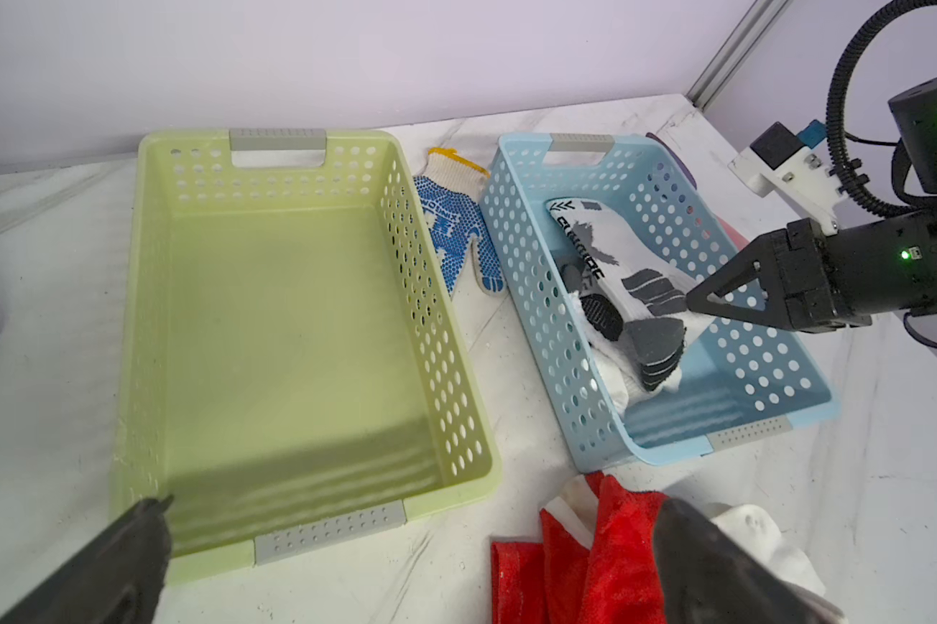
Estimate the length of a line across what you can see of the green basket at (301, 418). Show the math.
Actual size ≈ 29.5 cm
Edge pixels: (206, 131), (322, 545)
Size in the image = sqrt((322 - 206)^2 + (545 - 131)^2) = 430 px
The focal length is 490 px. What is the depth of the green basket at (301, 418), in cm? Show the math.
Depth = focal length * actual size / size in the image = 490 * 29.5 / 430 = 33.6 cm
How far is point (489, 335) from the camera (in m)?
0.442
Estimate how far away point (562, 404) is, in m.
0.396
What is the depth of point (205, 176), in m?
0.411
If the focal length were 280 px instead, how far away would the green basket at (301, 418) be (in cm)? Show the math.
Depth = focal length * actual size / size in the image = 280 * 29.5 / 430 = 19.2 cm
